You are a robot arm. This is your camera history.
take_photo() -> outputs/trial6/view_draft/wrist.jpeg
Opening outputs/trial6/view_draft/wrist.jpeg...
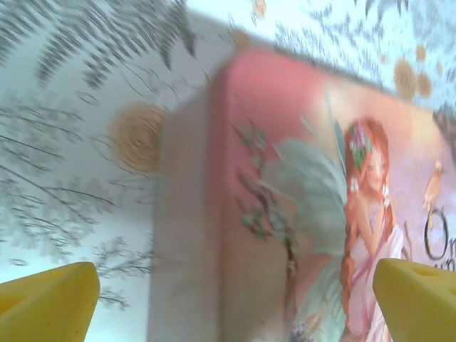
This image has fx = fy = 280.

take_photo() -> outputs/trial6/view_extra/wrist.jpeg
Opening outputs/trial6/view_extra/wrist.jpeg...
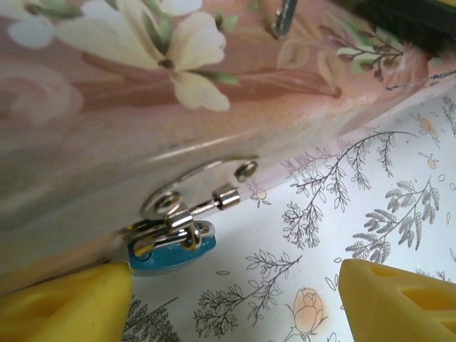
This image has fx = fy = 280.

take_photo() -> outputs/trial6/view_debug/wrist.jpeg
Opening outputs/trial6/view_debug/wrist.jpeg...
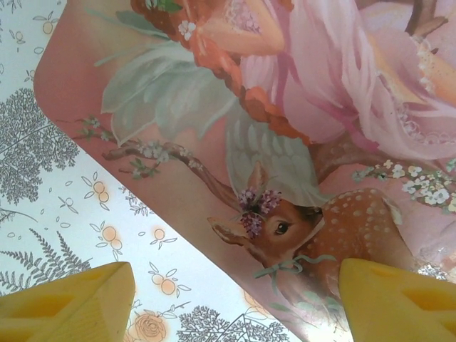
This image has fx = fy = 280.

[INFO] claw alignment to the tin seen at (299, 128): Right 21 millimeters; up 45 millimeters
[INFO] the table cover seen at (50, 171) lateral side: Left
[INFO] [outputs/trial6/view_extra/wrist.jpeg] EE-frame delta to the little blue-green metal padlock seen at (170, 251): Left 21 millimeters; up 10 millimeters; back 1 millimeter
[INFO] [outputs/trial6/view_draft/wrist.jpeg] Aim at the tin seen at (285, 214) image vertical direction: Up
